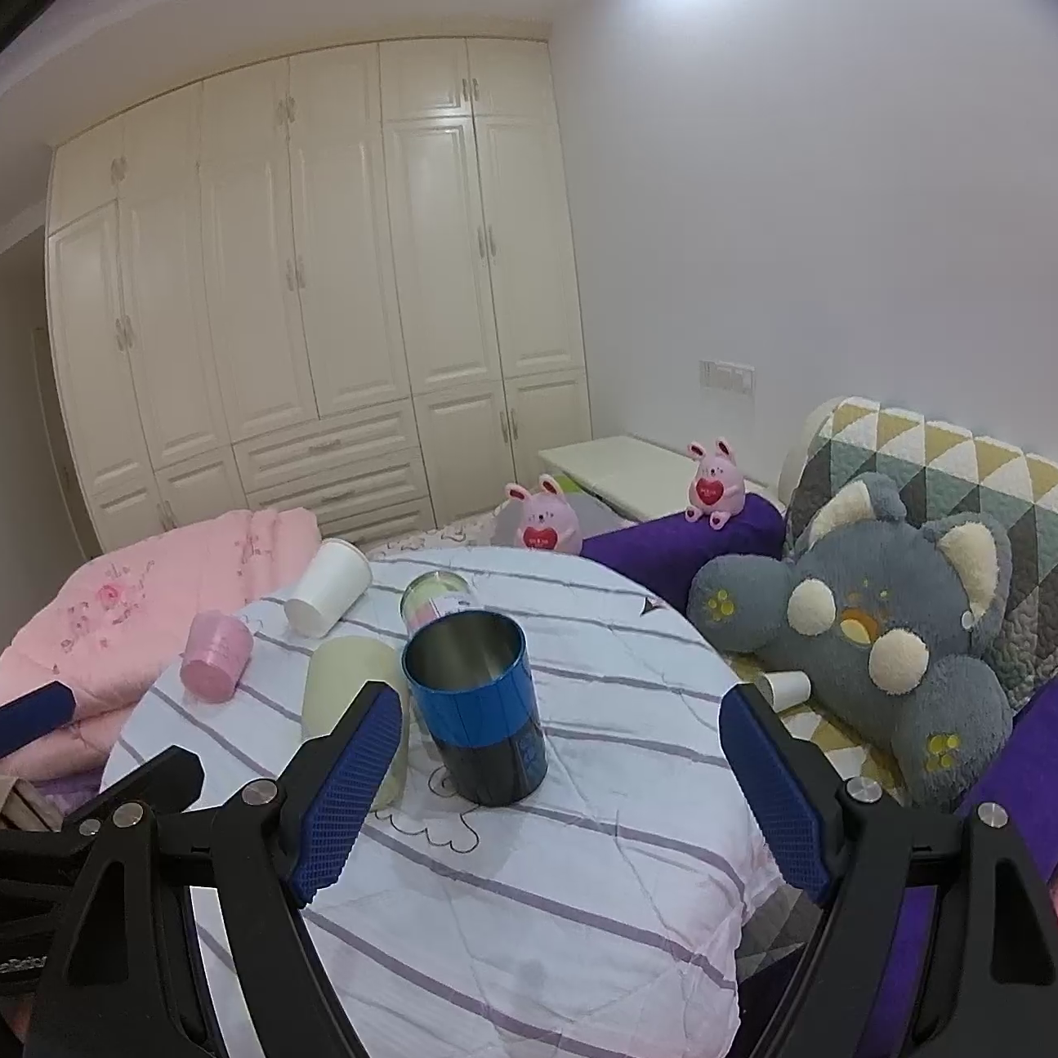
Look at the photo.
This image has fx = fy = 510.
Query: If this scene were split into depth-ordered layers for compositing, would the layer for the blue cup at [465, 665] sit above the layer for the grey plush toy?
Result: yes
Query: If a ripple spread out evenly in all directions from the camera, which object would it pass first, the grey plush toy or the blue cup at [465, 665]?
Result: the blue cup
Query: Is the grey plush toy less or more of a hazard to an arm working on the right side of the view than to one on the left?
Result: more
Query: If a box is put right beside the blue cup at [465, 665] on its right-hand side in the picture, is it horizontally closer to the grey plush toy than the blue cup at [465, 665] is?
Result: yes
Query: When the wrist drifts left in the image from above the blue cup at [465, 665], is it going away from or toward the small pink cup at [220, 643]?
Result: toward
